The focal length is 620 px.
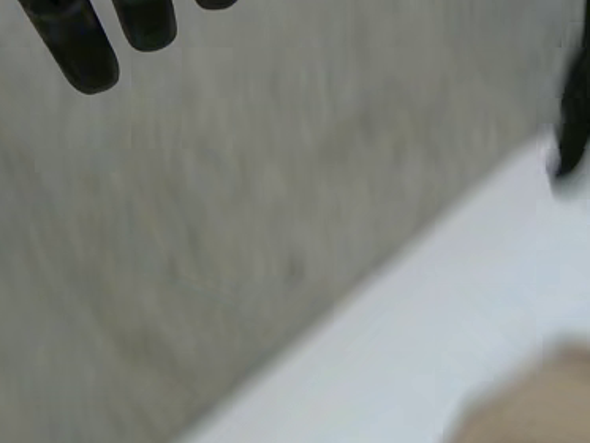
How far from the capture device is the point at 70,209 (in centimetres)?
59.9

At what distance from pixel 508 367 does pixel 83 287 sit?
1.289 feet

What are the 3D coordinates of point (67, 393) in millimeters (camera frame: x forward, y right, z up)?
(588, -211, -160)

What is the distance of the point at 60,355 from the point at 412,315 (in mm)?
332

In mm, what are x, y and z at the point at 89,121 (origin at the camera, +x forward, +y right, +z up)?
(612, -197, 97)

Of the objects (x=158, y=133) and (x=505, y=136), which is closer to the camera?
(x=158, y=133)

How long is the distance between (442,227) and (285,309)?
0.230 meters

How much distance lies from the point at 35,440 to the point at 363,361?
1.003 feet

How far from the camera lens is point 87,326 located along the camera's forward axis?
0.600 meters

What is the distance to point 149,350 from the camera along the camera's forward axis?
2.052 feet

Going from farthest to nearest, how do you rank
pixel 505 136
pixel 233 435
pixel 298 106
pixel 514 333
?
pixel 505 136, pixel 298 106, pixel 233 435, pixel 514 333

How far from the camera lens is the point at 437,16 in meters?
0.822

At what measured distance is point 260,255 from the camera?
685mm

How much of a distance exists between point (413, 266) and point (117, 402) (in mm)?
348

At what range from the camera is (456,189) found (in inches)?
32.40

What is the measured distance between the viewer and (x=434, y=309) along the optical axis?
581 millimetres

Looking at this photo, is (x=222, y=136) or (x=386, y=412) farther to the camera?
(x=222, y=136)

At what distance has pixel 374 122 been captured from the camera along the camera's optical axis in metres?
0.766

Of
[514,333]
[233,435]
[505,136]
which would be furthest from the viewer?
[505,136]

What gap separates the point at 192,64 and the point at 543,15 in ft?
1.863

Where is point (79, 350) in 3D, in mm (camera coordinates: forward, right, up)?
(595, -202, -122)

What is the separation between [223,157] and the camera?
2.210 feet

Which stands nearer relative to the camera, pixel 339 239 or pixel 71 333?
pixel 71 333
